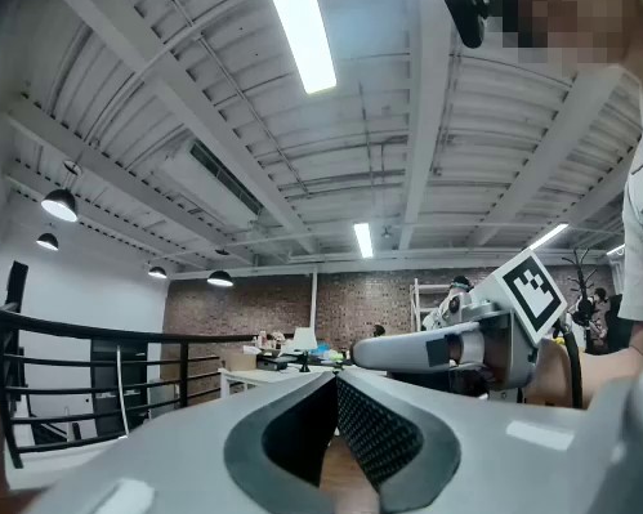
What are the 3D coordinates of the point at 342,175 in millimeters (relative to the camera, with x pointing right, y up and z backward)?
(266, 1084, -2516)

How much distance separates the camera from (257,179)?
91.60 inches

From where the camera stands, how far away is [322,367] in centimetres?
163.8

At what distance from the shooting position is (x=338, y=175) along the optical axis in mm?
2520

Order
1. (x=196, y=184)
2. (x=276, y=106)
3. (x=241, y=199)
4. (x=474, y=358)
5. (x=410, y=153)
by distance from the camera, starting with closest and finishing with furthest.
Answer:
(x=474, y=358), (x=276, y=106), (x=410, y=153), (x=196, y=184), (x=241, y=199)

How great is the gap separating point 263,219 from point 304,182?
1323mm

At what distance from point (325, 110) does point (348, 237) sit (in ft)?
9.093

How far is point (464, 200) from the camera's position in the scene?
8.636 feet

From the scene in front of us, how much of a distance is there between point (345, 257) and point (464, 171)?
2620mm

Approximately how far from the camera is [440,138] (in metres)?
1.768

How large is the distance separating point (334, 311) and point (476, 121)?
4029 mm

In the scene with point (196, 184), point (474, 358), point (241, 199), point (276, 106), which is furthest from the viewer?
point (241, 199)

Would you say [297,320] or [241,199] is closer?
[241,199]

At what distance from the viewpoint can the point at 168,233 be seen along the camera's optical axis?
13.707 ft

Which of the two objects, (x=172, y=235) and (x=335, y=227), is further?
(x=172, y=235)

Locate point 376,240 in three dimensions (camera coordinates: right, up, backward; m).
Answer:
(1.161, 0.365, -4.015)

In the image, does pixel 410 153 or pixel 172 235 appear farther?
pixel 172 235

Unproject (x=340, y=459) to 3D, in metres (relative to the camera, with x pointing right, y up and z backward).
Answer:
(0.157, -1.840, -1.235)

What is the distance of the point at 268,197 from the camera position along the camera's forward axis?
258.3 cm

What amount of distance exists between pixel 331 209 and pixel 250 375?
270.3cm

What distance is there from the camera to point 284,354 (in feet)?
5.482

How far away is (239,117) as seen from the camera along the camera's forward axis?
67.82 inches

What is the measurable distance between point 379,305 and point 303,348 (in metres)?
2.915
